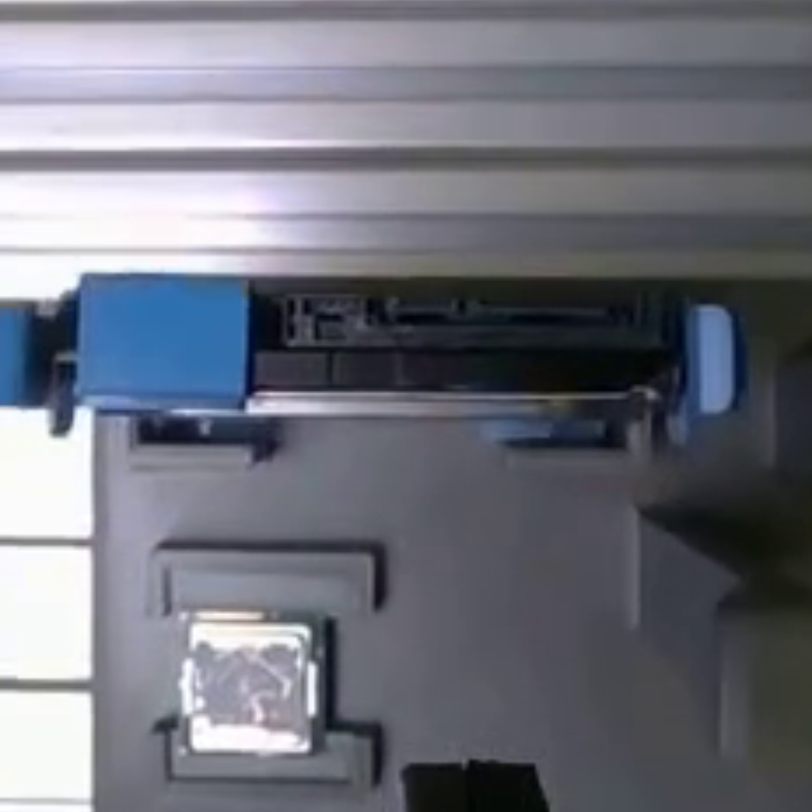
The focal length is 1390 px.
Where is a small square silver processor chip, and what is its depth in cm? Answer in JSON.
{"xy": [250, 666], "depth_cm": 35.2}
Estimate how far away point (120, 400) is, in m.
0.21
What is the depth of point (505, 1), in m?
0.36
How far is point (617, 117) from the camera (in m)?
0.36
